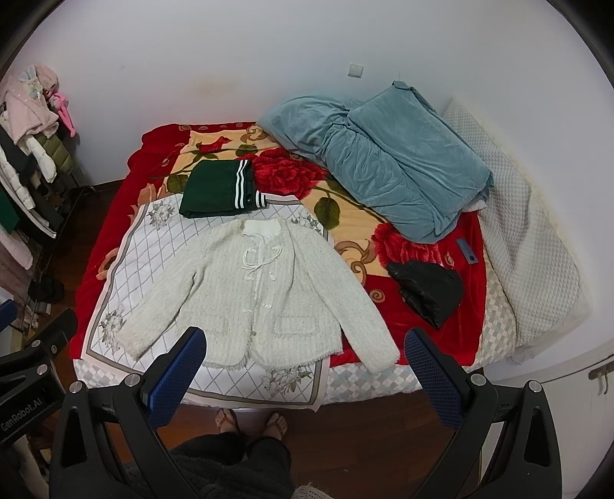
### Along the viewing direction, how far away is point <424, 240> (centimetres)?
About 93cm

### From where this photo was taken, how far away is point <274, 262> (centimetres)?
About 81cm

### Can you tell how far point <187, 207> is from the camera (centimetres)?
About 84cm

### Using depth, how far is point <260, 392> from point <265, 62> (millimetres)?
About 1527mm

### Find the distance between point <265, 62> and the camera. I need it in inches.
About 37in

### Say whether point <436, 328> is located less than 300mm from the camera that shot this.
No

